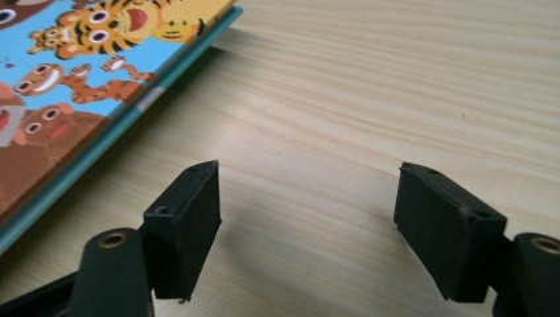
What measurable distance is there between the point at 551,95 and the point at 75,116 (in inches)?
7.97

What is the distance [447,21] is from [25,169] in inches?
8.33

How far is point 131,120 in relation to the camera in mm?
110

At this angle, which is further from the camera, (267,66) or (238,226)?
(267,66)

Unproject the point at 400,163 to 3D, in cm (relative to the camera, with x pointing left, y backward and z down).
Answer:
(-5.1, -12.0, 0.2)

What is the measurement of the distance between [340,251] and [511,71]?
0.423 ft

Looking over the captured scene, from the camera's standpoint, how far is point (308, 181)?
0.12m

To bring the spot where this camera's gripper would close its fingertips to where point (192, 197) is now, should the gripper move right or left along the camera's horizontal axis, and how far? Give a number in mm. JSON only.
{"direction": "left", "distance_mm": 30}

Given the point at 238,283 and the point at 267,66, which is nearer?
the point at 238,283

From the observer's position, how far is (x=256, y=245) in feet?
0.35

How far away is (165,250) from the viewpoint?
6.2cm

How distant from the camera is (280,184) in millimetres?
118

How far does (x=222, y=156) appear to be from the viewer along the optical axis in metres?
0.13

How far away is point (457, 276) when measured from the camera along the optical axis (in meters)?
0.07

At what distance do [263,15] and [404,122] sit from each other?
111 mm

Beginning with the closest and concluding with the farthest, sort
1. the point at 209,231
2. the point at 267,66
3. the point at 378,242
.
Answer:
the point at 209,231, the point at 378,242, the point at 267,66

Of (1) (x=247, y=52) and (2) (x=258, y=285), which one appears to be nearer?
(2) (x=258, y=285)

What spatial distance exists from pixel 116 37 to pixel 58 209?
0.251 feet

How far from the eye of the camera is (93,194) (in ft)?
0.40

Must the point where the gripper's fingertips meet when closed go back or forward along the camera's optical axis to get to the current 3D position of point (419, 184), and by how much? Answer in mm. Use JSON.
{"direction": "back", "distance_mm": 34}

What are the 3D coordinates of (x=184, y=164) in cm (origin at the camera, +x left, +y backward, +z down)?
(4.2, -12.6, 0.3)

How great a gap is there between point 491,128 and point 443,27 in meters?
0.07

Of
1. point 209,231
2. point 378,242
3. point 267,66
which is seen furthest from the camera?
point 267,66

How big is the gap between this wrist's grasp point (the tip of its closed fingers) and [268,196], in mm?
16

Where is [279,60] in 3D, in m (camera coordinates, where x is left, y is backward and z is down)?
(0.000, -0.157, -0.054)

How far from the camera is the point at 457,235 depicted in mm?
64

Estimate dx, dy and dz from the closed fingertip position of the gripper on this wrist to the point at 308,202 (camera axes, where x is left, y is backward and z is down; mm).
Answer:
(-3, -1, 11)
